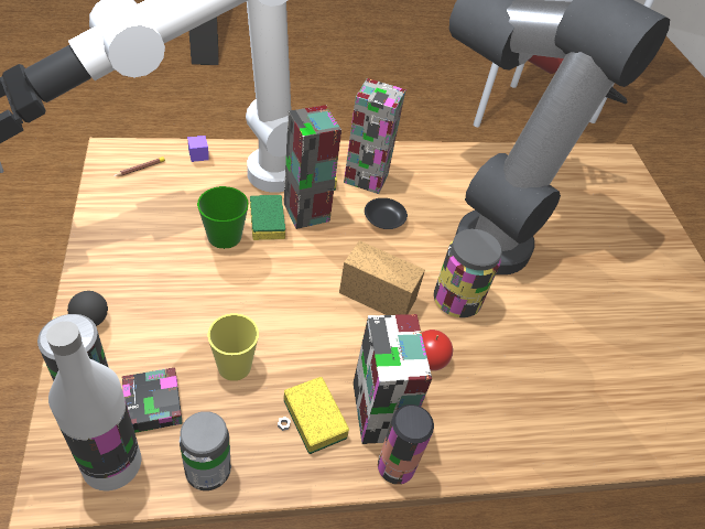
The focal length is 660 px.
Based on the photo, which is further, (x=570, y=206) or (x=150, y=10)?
(x=570, y=206)

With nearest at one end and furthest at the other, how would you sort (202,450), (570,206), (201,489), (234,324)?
(202,450) → (201,489) → (234,324) → (570,206)

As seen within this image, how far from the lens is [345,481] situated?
2.928 ft

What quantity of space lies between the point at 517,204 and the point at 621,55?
26.7cm

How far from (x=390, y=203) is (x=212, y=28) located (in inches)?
69.42

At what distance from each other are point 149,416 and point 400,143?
77.2 cm

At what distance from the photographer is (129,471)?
84.0 centimetres

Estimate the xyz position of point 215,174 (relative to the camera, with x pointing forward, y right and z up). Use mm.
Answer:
(1257, -263, 172)

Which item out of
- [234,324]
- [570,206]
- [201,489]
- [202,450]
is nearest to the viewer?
[202,450]

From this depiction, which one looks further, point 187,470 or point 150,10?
point 150,10

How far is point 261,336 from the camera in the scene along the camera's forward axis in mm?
1029

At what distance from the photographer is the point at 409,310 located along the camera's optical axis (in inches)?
42.62

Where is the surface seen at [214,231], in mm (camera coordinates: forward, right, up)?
(1098, -231, 54)

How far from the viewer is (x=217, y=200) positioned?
1134 millimetres

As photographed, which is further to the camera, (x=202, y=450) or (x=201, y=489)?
(x=201, y=489)

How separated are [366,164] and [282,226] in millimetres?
207

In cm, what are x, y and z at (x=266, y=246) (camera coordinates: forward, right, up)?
(115.3, -15.2, 3.2)

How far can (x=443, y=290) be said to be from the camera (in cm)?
107.1

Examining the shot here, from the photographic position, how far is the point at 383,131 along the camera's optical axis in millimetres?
1165

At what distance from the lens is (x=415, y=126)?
2.674 metres

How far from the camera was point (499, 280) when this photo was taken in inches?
45.84

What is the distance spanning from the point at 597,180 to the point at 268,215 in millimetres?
706

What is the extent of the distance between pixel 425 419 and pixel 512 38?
2.049 ft
